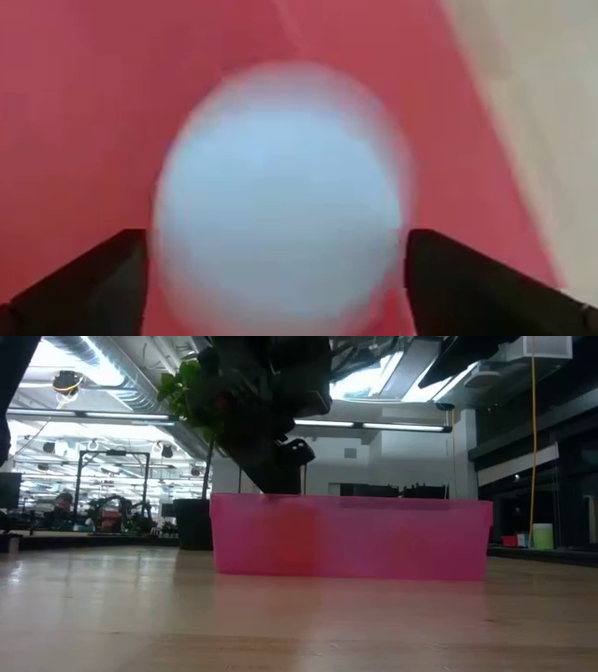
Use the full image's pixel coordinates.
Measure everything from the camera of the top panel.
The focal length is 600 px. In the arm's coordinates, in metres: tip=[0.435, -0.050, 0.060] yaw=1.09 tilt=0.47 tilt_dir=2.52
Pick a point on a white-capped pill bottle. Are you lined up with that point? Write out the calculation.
White-capped pill bottle: at (275, 215)
Going straight down, the gripper lands at: (281, 258)
Offset right in the picture ≈ -0.002 m
Offset up in the picture ≈ 0.008 m
Picture right, in the arm's axes = (cos(yaw), sin(yaw)) = (cos(1.09), sin(1.09)) = (0.462, 0.887)
Picture up, in the arm's axes = (-sin(yaw), cos(yaw)) = (-0.887, 0.462)
Move = offset right · picture right + offset up · picture up = -0.002 · (0.462, 0.887) + 0.008 · (-0.887, 0.462) = (-0.008, 0.002) m
Goal = tip + move = (0.435, -0.050) + (-0.008, 0.002) = (0.427, -0.048) m
Distance to move = √((-0.008)² + 0.002²) = 0.008 m
Lined up (within 0.02 m)? 0.008 < 0.02, so yes
